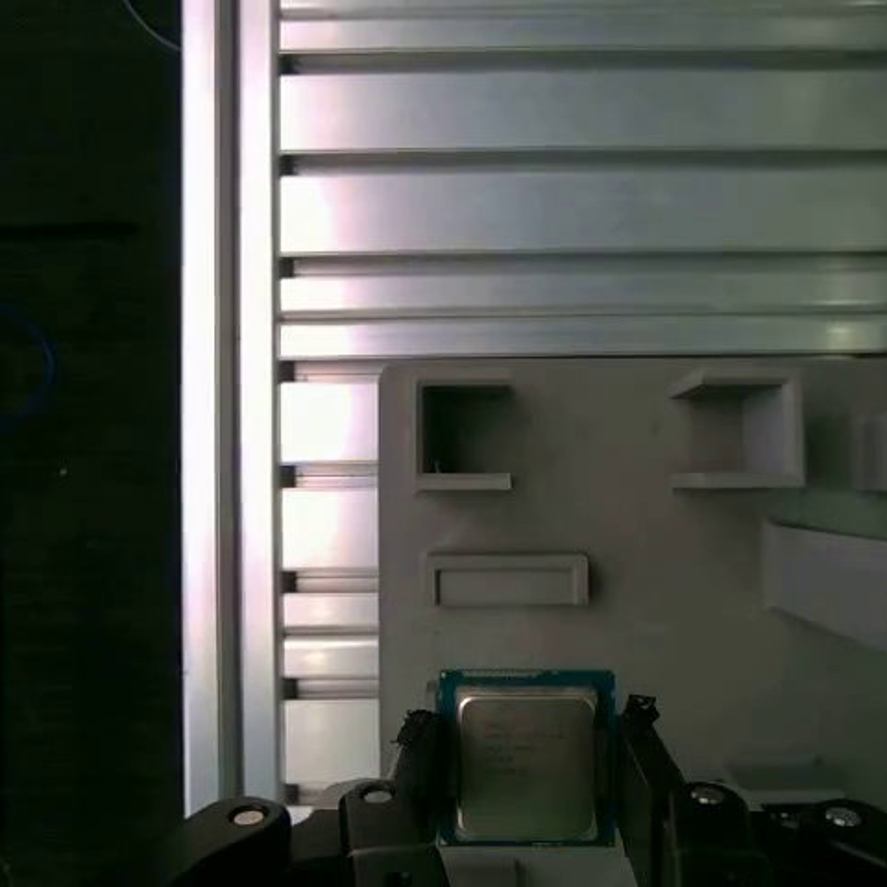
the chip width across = 32 millimetres
